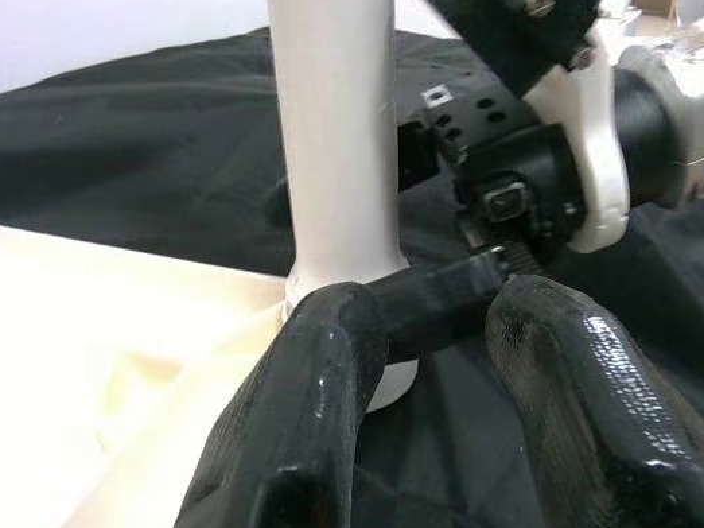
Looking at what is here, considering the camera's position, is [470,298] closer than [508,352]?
No

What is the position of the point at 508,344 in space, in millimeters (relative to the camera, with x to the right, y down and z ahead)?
(26, 13, 89)

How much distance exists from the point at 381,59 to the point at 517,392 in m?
0.11

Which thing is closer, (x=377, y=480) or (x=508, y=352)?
(x=508, y=352)

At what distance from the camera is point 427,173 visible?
7.37 inches

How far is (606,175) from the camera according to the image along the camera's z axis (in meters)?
0.15

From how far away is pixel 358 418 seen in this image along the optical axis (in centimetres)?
7.8

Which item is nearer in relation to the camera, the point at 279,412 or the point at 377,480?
the point at 279,412

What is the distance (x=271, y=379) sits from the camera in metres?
0.07

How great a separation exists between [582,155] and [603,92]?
18mm

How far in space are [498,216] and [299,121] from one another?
2.51 inches

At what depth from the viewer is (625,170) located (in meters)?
0.17

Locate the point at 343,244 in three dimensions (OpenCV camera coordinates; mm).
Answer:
(-3, -6, 177)

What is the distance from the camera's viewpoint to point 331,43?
0.485 feet

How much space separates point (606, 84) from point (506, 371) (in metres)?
0.09

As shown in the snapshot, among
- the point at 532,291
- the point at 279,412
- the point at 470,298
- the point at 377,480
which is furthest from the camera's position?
the point at 377,480

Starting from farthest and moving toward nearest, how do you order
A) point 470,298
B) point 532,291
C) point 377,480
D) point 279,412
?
point 377,480, point 470,298, point 532,291, point 279,412

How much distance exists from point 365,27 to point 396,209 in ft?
0.19

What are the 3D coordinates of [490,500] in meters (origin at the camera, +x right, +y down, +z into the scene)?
(0.051, 0.088, 0.198)

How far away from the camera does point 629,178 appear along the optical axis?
0.547ft

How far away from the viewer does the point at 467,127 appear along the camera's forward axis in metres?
0.17

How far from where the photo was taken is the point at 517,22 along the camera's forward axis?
124 millimetres

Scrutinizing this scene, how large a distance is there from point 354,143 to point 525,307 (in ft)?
0.30
